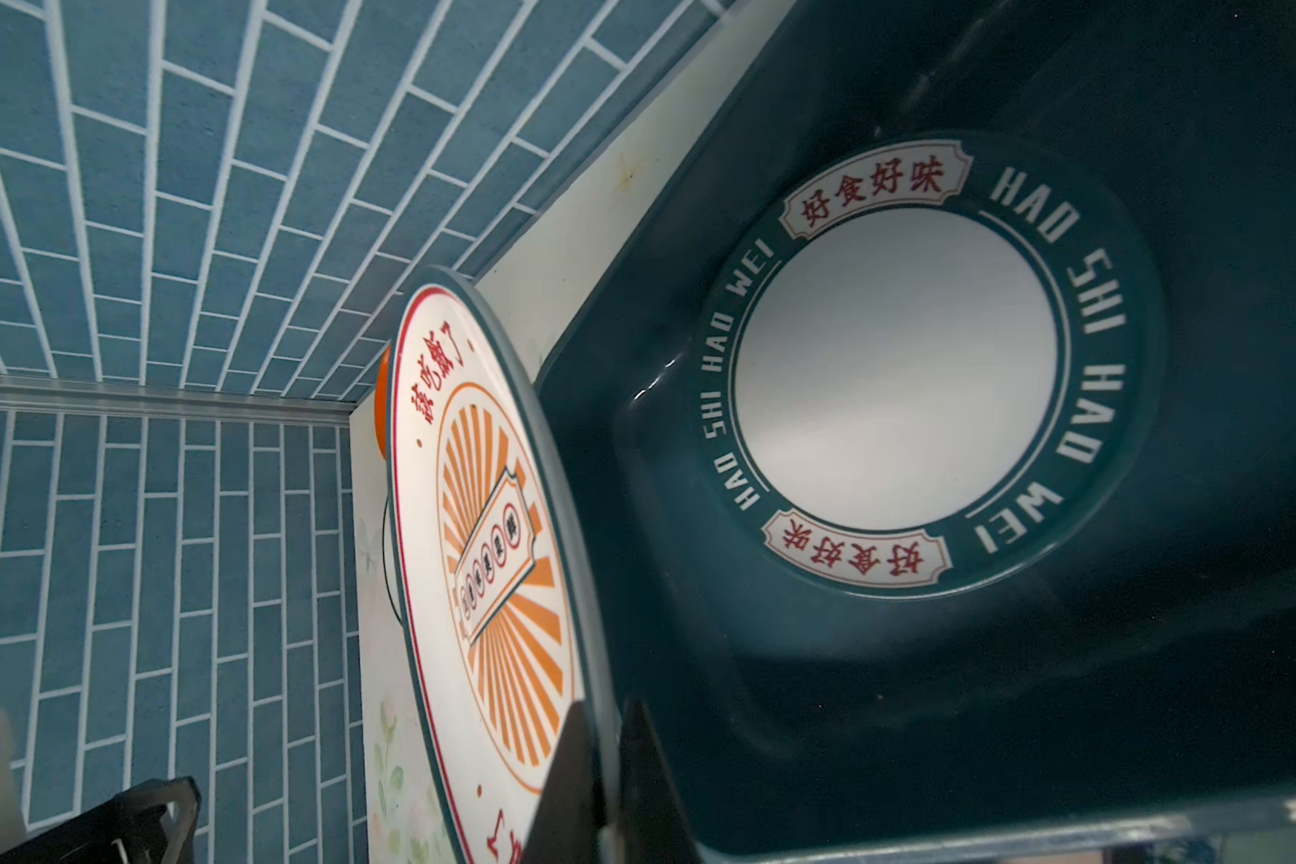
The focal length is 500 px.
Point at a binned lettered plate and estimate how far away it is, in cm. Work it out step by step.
Location: (928, 354)
Opposite edges: (889, 143), (963, 589)
Apparent size = √((963 − 889)² + (589 − 143)²) = 452 px
Actual size ≈ 16.9 cm
Distance from the camera = focal length × actual size ÷ apparent size = 500 × 16.9 ÷ 452 = 18.7 cm
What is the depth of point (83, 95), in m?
0.315
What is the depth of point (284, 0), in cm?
28.3
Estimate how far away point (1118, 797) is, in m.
0.120
